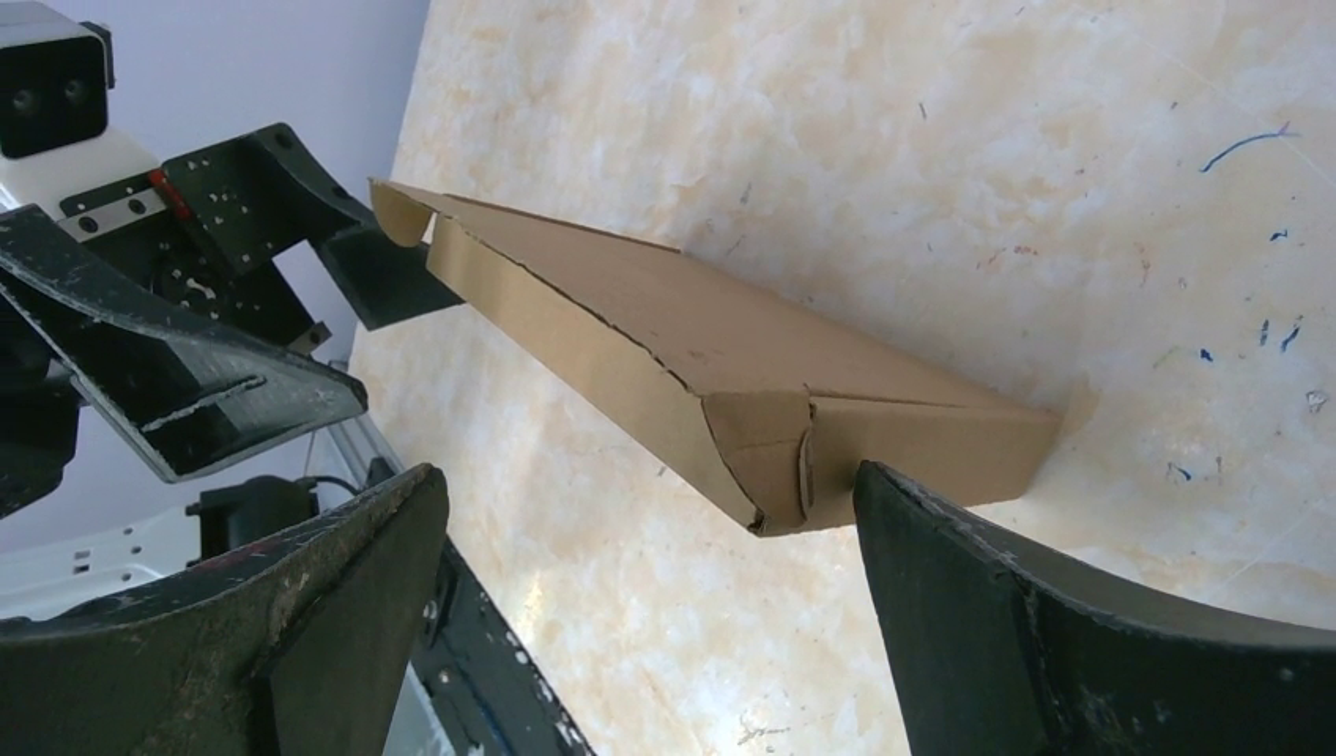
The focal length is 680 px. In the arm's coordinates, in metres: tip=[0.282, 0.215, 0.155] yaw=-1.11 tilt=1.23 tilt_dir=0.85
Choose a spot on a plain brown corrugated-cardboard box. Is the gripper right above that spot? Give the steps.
Plain brown corrugated-cardboard box: pixel (763, 397)
Going straight down, the gripper lands at: (946, 491)
Error right in the image ≈ 0.023 m (measured in the arm's xy plane; from this camera angle, the point appears left of the landing spot)
Error up in the image ≈ 0.015 m
Image right, in the arm's axes = (cos(yaw), sin(yaw)) = (cos(-1.11), sin(-1.11)) = (0.445, -0.896)
Image up, in the arm's axes = (-sin(yaw), cos(yaw)) = (0.896, 0.445)
Move = error right * image right + error up * image up = 0.023 * (0.445, -0.896) + 0.015 * (0.896, 0.445) = (0.024, -0.014) m
Goal = tip + move = (0.282, 0.215) + (0.024, -0.014) = (0.306, 0.201) m
Distance to move = sqrt(0.024^2 + (-0.014)^2) = 0.028 m
Lined up (within 0.02 m)? 0.028 >= 0.02, so no
